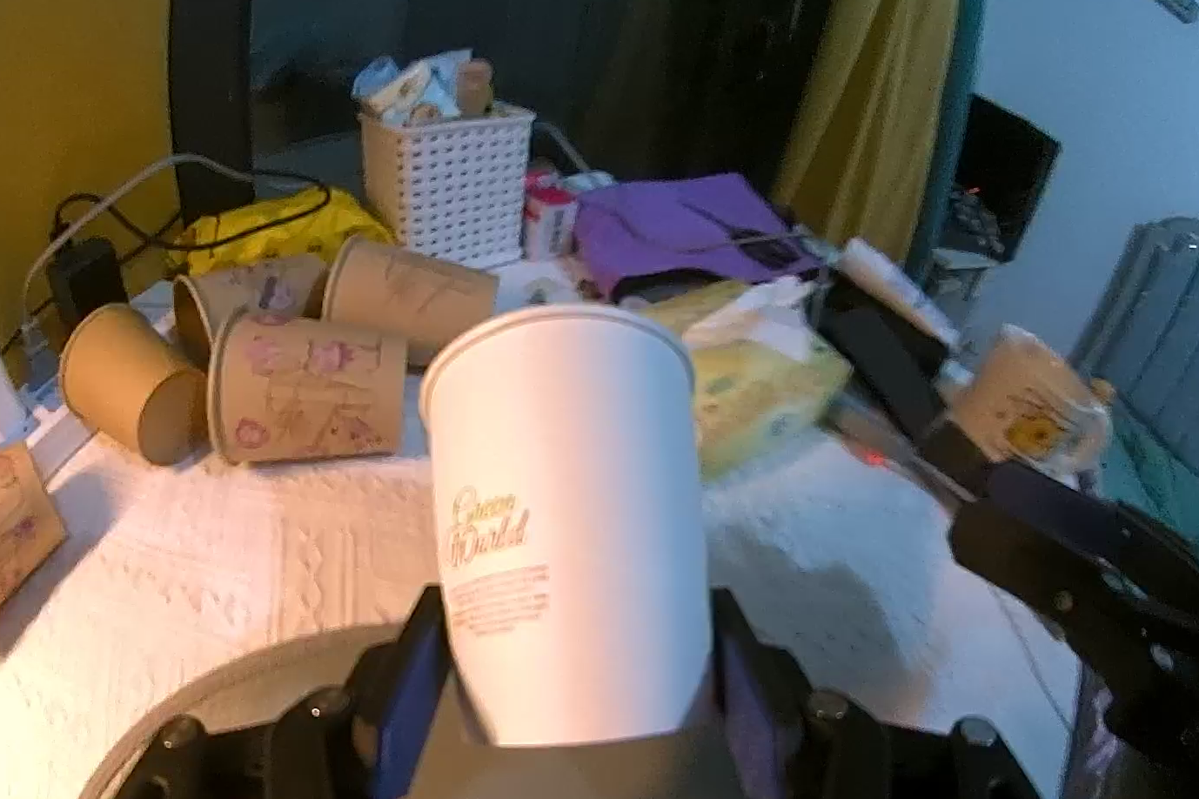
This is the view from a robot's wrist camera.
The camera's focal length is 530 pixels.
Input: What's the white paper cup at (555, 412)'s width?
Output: 5.4 cm
